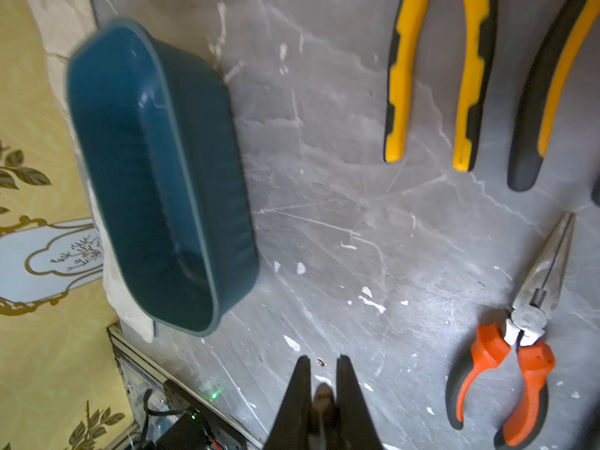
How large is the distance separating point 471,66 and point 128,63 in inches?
11.11

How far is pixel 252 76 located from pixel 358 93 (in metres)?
0.10

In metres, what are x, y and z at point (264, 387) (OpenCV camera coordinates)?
(-0.043, 0.192, 0.322)

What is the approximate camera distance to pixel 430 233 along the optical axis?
0.17 m

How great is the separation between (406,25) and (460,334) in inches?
7.40

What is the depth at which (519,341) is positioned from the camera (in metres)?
0.14

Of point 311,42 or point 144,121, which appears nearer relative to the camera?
point 311,42

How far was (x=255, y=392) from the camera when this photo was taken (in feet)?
1.10

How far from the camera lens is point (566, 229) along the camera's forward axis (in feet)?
0.42

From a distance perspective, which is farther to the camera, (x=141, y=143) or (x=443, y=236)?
(x=141, y=143)

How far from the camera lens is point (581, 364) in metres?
0.14

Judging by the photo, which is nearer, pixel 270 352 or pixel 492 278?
pixel 492 278

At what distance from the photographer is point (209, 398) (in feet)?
1.35

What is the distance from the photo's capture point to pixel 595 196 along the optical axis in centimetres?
11.5

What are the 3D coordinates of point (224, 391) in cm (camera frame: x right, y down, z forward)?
(-11.0, 22.8, 37.9)

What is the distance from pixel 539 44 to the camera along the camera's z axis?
0.12 meters

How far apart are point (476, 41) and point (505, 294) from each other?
13.8 centimetres
